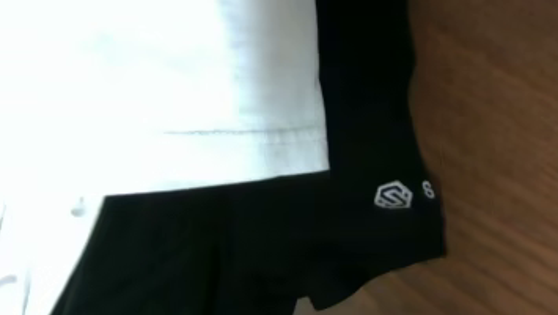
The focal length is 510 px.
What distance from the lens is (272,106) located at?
0.23 m

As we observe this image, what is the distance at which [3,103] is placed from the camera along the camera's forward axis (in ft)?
0.76

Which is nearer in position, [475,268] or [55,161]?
[55,161]

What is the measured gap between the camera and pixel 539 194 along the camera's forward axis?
259 millimetres

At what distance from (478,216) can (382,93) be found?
84mm

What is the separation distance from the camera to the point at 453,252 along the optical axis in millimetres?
260

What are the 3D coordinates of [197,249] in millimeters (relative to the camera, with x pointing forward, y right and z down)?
(239, -37, 43)

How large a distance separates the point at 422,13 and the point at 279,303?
0.536ft

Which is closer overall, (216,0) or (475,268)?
(216,0)

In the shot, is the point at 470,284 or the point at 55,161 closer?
the point at 55,161

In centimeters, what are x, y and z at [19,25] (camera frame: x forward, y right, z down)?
(23.2, -10.7, -5.4)

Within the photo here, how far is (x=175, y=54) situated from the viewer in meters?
0.23

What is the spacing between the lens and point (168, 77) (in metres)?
0.23

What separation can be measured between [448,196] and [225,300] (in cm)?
12.6

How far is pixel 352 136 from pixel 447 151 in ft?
0.18

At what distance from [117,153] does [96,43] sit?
4.7 cm

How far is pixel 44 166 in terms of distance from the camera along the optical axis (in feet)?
0.77

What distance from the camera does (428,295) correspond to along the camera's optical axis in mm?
261

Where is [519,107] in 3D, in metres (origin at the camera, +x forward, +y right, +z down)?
(0.259, 0.127, -0.027)

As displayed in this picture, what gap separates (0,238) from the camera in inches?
9.62

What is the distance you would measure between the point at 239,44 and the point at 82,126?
0.250ft
